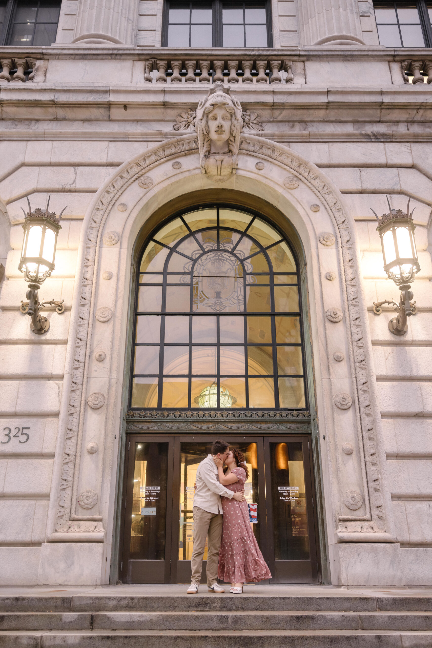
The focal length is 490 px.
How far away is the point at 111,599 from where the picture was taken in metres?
5.55

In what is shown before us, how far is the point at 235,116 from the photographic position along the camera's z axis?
10.1 m

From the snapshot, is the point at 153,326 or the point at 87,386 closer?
the point at 87,386

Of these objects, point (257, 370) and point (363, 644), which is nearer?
point (363, 644)

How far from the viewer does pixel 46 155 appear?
10.4m

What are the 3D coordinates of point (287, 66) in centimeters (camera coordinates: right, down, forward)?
(165, -591, 1130)

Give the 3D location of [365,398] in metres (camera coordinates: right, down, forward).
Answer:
(2.58, 1.29, 8.50)

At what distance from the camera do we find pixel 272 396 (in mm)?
9562

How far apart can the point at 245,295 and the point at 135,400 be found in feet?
10.2

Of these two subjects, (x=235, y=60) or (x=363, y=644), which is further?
(x=235, y=60)

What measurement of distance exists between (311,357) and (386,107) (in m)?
5.72

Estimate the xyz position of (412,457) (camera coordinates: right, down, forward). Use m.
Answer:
(3.31, 2.24, 8.25)

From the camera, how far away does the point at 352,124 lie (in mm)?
10711

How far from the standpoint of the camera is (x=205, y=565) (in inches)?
335

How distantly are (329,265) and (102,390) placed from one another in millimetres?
4830

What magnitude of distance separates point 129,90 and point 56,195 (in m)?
2.81

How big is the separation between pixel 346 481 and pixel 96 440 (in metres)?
4.19

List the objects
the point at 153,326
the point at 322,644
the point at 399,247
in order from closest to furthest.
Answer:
1. the point at 322,644
2. the point at 399,247
3. the point at 153,326

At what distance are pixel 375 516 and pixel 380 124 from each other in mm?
8012

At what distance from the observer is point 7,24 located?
12672 mm

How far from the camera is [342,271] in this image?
941 cm

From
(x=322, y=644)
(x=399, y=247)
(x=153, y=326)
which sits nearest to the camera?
(x=322, y=644)

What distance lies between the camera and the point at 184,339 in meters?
9.96
